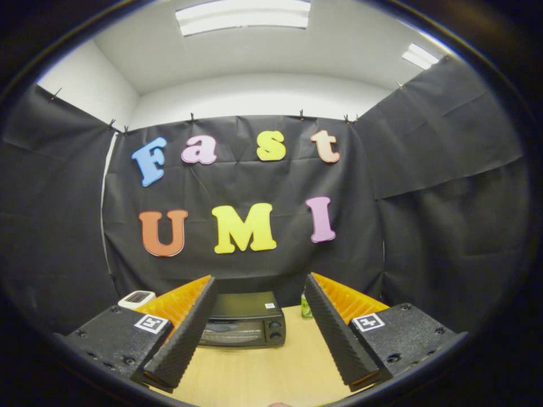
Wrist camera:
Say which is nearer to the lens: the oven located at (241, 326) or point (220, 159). the oven located at (241, 326)
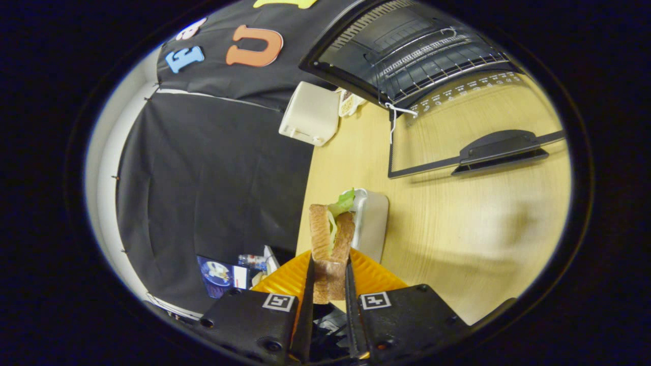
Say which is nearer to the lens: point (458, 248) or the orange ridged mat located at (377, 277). the orange ridged mat located at (377, 277)
